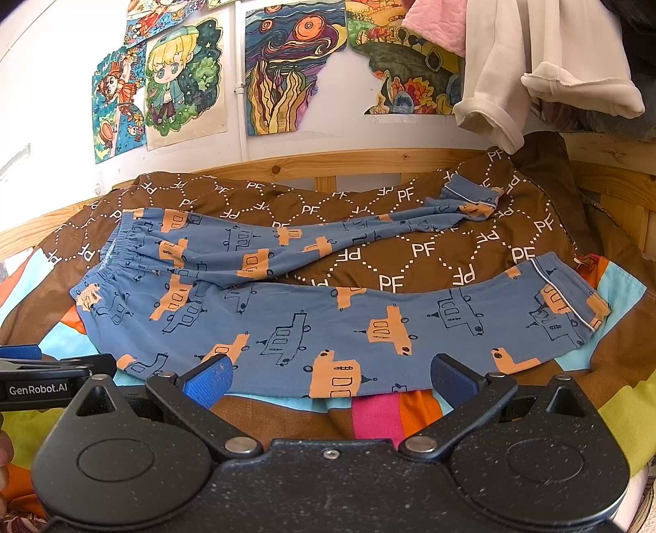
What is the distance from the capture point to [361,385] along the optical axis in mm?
234

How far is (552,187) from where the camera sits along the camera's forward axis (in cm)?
40.1

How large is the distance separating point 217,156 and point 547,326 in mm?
763

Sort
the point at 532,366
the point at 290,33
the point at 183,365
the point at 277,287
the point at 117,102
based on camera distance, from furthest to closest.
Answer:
the point at 117,102, the point at 290,33, the point at 277,287, the point at 183,365, the point at 532,366

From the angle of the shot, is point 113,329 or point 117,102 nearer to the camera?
point 113,329

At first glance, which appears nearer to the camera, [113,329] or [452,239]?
[113,329]

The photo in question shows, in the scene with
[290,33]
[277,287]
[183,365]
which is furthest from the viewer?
[290,33]

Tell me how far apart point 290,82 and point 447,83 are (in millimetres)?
374

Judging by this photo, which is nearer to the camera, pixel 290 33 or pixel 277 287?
pixel 277 287

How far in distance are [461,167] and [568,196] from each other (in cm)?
20.9

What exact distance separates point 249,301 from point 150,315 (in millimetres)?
142

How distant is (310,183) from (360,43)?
37.1 centimetres

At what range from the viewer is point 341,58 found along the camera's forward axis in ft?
1.884

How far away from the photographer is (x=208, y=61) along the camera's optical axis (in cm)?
58.0

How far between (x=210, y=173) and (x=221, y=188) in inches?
4.77

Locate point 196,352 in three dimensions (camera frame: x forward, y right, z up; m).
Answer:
(0.308, -0.152, -0.076)

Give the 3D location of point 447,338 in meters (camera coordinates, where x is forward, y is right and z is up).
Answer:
(0.278, 0.110, -0.053)

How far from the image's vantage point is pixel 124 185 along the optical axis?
641 mm

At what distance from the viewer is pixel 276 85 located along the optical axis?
0.608m

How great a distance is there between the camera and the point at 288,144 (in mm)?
668

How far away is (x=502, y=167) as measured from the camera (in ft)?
1.450

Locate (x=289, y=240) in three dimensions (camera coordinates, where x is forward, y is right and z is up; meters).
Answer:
(0.485, -0.072, 0.070)

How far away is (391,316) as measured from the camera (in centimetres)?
33.4
